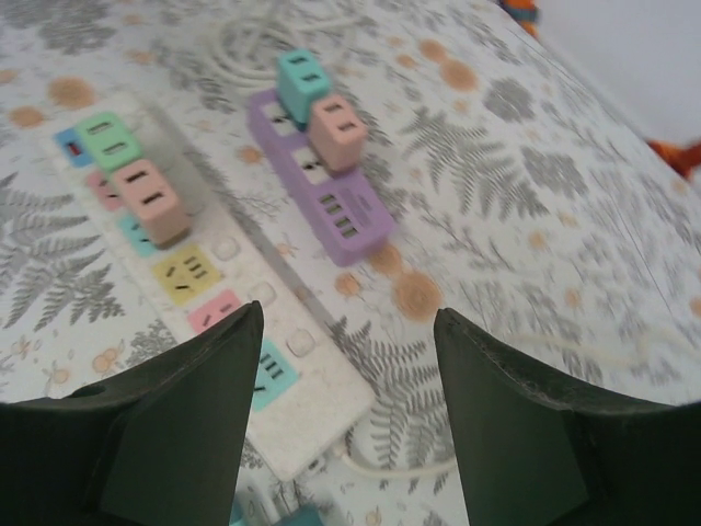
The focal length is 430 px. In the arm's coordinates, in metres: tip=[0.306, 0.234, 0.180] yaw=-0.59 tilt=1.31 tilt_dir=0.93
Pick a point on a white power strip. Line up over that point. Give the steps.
White power strip: at (310, 397)
Spot straight below the gripper: (308, 381)
Offset right in the image ≈ 0.001 m
Offset up in the image ≈ -0.009 m
Image right, in the arm's axes = (cos(yaw), sin(yaw)) = (cos(-0.59), sin(-0.59)) = (0.831, -0.556)
Image up, in the arm's axes = (-sin(yaw), cos(yaw)) = (0.556, 0.831)
Move = offset right × image right + offset up × image up = 0.001 × (0.831, -0.556) + (-0.009) × (0.556, 0.831) = (-0.004, -0.008) m
New position = tip + move = (0.306, 0.234) + (-0.004, -0.008) = (0.302, 0.226) m
Length of the move = √((-0.004)² + (-0.008)²) = 0.009 m
Lined up before the move (within 0.02 m)? 0.009 < 0.02, so yes
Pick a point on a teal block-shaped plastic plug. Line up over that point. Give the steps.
Teal block-shaped plastic plug: at (107, 139)
Spot straight below the gripper: (308, 381)
Offset right in the image ≈ -0.135 m
Offset up in the image ≈ 0.133 m
Image right, in the arm's axes = (cos(yaw), sin(yaw)) = (cos(-0.59), sin(-0.59)) = (0.831, -0.556)
Image up, in the arm's axes = (-sin(yaw), cos(yaw)) = (0.556, 0.831)
Move = offset right × image right + offset up × image up = -0.135 × (0.831, -0.556) + 0.133 × (0.556, 0.831) = (-0.038, 0.186) m
New position = tip + move = (0.306, 0.234) + (-0.038, 0.186) = (0.268, 0.420) m
Length of the move = √((-0.038)² + 0.186²) = 0.190 m
Lined up before the move (within 0.02 m)? 0.190 ≥ 0.02, so no
